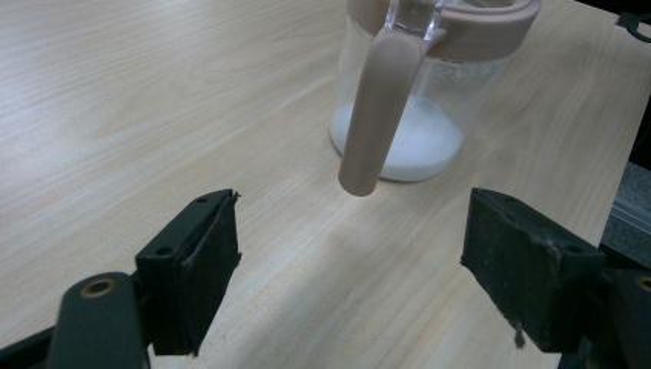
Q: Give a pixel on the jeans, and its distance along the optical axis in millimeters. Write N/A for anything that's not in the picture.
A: N/A
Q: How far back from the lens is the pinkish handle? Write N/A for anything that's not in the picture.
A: About 115 mm
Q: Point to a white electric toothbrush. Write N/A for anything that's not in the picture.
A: N/A
